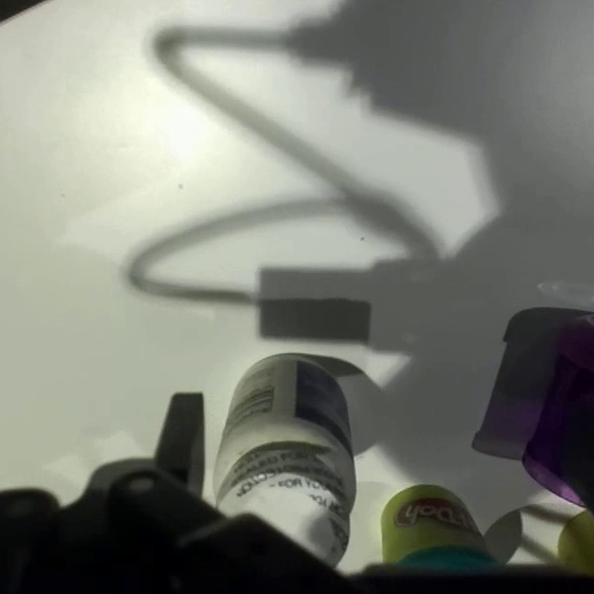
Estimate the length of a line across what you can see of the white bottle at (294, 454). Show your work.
Actual size ≈ 4.2 cm
Endpoints: (223, 436), (353, 469)
Size in the image = √((353 - 223)² + (469 - 436)²) = 134 px
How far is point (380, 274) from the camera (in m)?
0.256
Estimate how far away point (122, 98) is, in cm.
24.2
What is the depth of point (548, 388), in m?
0.265
